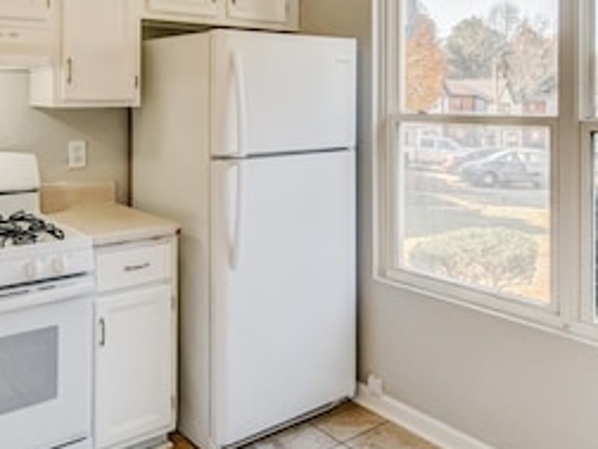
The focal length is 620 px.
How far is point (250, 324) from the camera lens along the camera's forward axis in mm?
2676

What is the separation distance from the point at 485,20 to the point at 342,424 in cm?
191

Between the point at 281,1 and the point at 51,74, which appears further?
the point at 281,1

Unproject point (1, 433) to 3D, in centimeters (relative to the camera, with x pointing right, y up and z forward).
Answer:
(-101, -69, 211)

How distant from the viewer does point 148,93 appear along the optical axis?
2789mm

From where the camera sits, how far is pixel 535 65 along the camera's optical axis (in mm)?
2514

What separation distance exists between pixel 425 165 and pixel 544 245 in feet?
2.03

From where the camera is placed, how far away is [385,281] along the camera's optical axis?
3083mm

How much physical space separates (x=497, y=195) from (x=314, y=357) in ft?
3.53

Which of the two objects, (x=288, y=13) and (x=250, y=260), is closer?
(x=250, y=260)

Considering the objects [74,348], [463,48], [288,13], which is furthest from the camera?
[288,13]

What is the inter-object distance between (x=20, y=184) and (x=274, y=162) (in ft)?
3.66

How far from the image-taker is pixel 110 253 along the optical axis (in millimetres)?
2400

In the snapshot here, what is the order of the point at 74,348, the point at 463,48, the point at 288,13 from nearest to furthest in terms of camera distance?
the point at 74,348 < the point at 463,48 < the point at 288,13

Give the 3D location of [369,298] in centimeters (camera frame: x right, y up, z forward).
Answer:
(31, -33, 316)

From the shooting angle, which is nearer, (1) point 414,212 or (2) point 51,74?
(2) point 51,74

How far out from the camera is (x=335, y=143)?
9.45ft

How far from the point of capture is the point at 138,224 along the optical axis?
2.56 m

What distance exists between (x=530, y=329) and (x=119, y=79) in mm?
1937

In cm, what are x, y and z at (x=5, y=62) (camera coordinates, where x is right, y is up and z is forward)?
(-114, 62, 221)

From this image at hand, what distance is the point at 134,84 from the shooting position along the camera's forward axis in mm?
2633

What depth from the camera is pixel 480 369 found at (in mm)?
2785

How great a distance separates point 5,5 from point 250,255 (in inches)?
55.1
